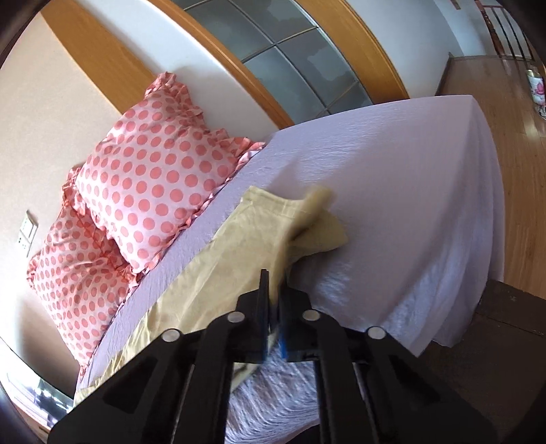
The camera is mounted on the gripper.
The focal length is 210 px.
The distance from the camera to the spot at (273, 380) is 8 centimeters.
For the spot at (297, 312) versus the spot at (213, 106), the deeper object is the spot at (213, 106).
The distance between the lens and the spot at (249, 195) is 25 centimeters.
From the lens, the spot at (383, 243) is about 10 centimeters away.
